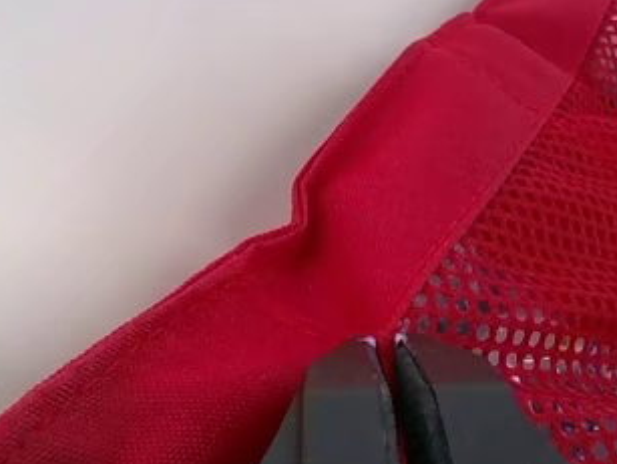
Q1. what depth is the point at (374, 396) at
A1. Maybe 75 mm.

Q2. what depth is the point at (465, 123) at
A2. Maybe 143 mm.

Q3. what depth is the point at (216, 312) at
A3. Maybe 102 mm.

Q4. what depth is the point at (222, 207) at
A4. Maybe 137 mm.

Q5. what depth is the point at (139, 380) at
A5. Maybe 90 mm.

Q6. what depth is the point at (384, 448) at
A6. Maybe 68 mm.

